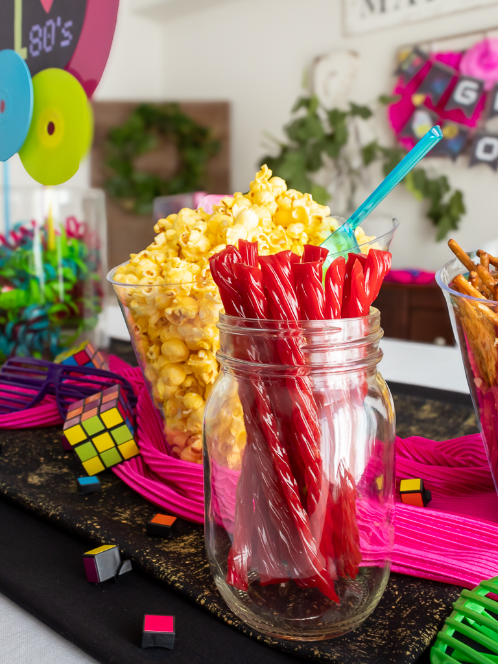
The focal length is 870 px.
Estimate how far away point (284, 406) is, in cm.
43.7
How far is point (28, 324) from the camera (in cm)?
78.9
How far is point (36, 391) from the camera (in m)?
0.71
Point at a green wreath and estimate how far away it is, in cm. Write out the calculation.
Pixel: (145, 142)
Edge pixels: (107, 191), (200, 125)
Span in pixels = √((200 - 107)² + (191 - 125)²) = 114 px
Physical span ≈ 39.1 cm
Depth = focal length · physical span / span in pixels = 870 · 39.1 / 114 = 298.4 cm
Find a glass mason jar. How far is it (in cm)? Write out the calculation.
Pixel: (299, 475)
Edge pixels: (301, 321), (304, 640)
Span in pixels = √((304 - 301)² + (640 - 321)²) = 319 px
Physical span ≈ 16.2 cm
Depth = focal length · physical span / span in pixels = 870 · 16.2 / 319 = 44.2 cm
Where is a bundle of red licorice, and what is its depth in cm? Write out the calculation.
Pixel: (289, 417)
Edge pixels: (286, 580), (292, 253)
Span in pixels = √((292 - 286)² + (580 - 253)²) = 327 px
Physical span ≈ 16.5 cm
Depth = focal length · physical span / span in pixels = 870 · 16.5 / 327 = 43.9 cm
